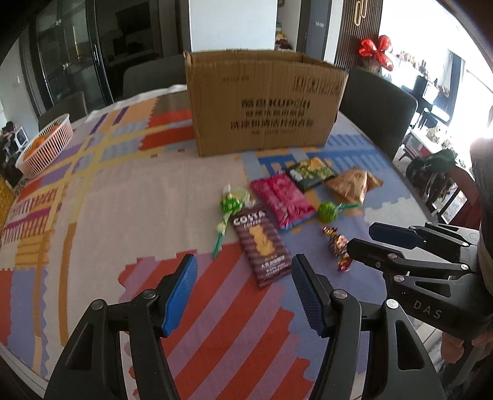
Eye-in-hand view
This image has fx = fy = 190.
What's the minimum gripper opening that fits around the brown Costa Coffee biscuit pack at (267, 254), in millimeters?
40 mm
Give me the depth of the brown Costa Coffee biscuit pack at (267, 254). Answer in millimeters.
187 mm
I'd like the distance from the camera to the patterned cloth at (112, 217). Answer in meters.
0.218 m
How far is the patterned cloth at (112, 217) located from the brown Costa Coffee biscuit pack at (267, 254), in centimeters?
21.4 cm
